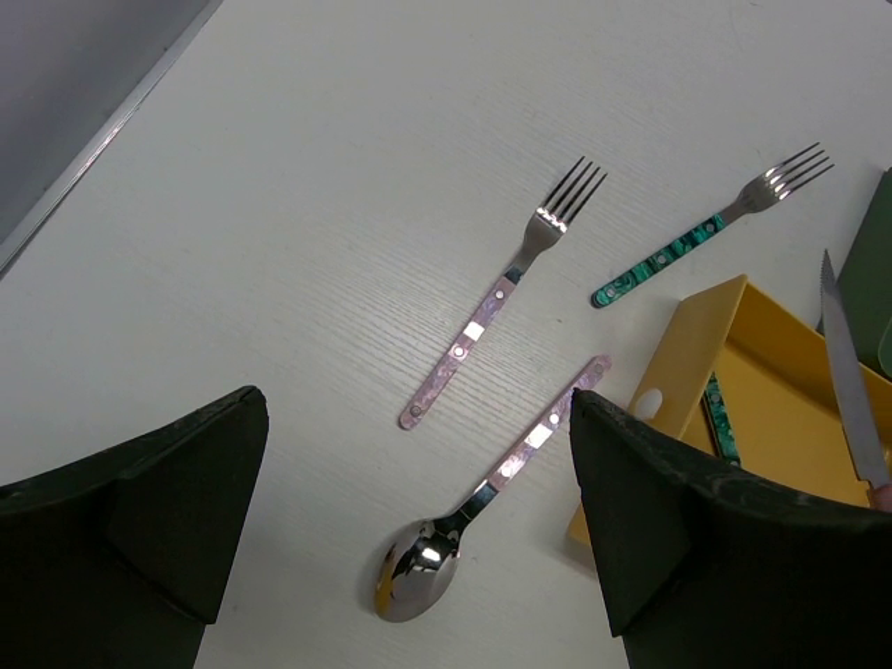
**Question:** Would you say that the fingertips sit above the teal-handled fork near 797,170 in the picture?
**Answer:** no

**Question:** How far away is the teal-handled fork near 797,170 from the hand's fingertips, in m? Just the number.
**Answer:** 0.42

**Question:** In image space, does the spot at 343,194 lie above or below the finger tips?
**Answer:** above

